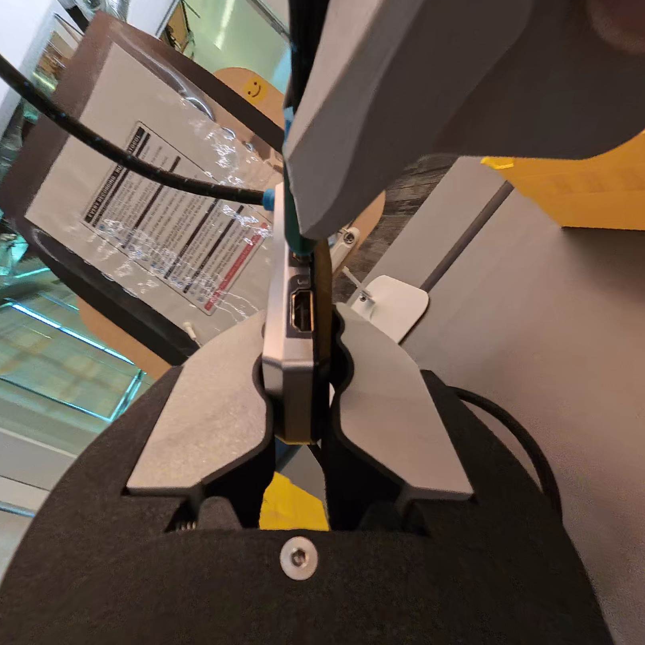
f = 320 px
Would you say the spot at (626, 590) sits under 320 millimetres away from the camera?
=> Yes
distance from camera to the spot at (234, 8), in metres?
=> It's 3.409 metres away.
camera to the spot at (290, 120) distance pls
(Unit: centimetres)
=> That's 8.4 centimetres.
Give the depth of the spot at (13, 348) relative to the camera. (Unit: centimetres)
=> Approximately 376.0 centimetres.
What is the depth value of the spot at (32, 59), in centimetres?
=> Roughly 195.1 centimetres.
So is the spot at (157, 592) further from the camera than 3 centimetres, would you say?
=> Yes
